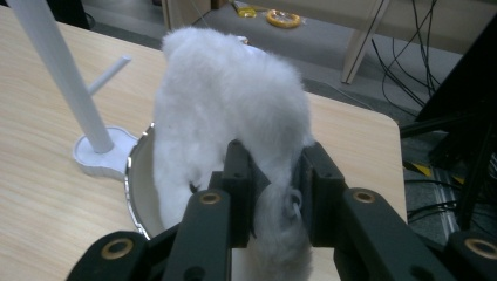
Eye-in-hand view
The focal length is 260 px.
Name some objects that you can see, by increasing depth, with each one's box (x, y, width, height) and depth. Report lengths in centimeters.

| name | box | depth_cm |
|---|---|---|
| white plastic stand | [7, 0, 130, 180] | 26.5 |
| yellow tape roll | [266, 9, 34, 19] | 207.4 |

